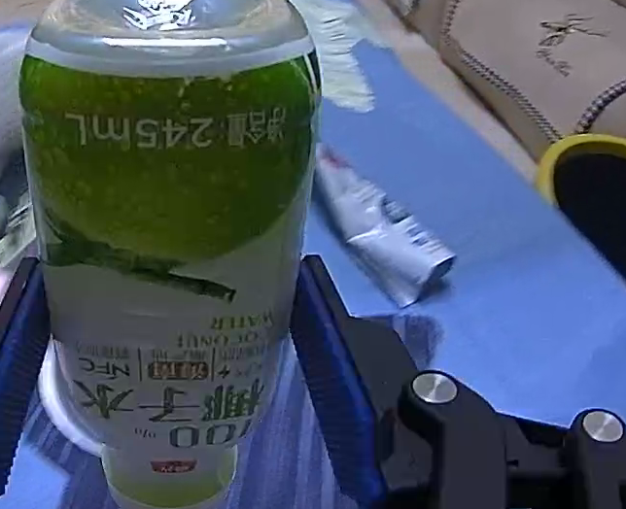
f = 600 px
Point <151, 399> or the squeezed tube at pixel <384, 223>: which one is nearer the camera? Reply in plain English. Point <151, 399> sits closer.
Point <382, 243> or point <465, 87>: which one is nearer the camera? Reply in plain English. Point <382, 243> sits closer.
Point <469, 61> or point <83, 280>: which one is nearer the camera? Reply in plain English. Point <83, 280> sits closer.
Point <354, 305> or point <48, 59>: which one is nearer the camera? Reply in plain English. Point <48, 59> sits closer.
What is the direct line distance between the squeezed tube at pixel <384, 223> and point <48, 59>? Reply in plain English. Best guess: 0.276 metres.
